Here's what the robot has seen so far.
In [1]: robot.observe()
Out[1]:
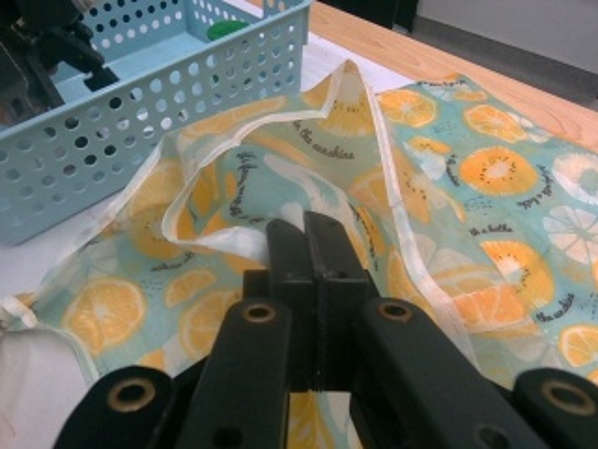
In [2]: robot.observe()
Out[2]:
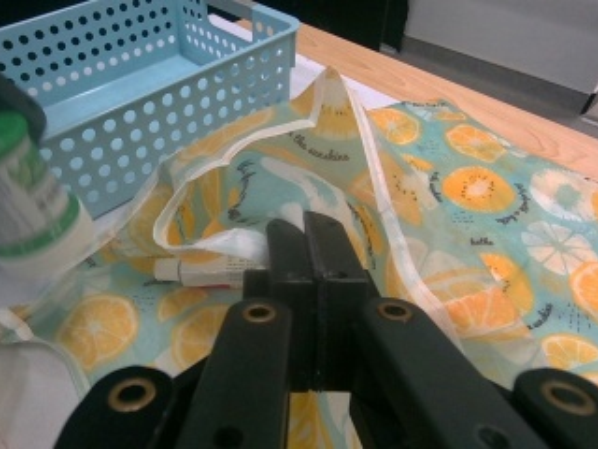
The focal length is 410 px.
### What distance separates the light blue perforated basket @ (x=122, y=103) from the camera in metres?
0.255 m

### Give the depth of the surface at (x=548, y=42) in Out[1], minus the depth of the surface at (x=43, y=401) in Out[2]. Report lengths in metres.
1.268 m

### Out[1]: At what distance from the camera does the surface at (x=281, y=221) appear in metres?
0.120 m

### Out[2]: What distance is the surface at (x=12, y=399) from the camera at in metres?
0.205 m

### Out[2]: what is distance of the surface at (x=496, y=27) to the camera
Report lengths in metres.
1.540 m

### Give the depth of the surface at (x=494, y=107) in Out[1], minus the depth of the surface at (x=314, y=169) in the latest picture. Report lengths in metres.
0.171 m

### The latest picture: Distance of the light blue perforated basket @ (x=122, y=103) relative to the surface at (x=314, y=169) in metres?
0.160 m

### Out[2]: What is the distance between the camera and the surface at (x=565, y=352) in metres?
0.227 m

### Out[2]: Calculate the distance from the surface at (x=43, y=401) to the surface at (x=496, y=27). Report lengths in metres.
1.782 m

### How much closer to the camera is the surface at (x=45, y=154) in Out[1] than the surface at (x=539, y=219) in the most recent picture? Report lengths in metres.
0.047 m

